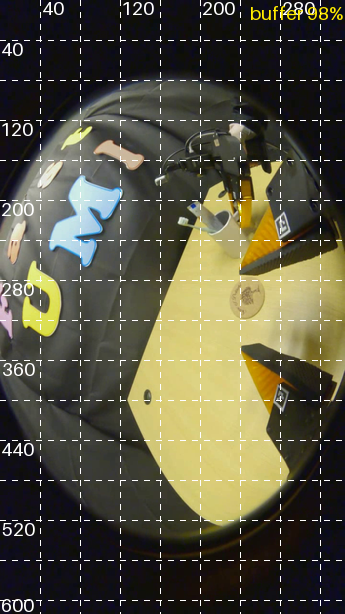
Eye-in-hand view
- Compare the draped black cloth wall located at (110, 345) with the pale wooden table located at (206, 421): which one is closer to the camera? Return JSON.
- {"answer": "pale wooden table"}
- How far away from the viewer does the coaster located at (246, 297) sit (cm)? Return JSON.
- {"answer_cm": 28}
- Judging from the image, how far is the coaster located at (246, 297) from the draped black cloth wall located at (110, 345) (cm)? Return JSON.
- {"answer_cm": 69}
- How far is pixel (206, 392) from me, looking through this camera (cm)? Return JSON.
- {"answer_cm": 29}
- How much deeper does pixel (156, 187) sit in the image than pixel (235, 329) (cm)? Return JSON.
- {"answer_cm": 33}
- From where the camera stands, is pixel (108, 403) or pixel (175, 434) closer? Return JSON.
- {"answer": "pixel (175, 434)"}
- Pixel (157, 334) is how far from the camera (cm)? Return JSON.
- {"answer_cm": 56}
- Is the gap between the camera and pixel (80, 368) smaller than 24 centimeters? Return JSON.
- {"answer": false}
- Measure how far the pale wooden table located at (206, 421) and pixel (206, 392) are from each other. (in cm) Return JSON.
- {"answer_cm": 7}
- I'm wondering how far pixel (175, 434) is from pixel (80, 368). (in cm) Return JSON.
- {"answer_cm": 63}
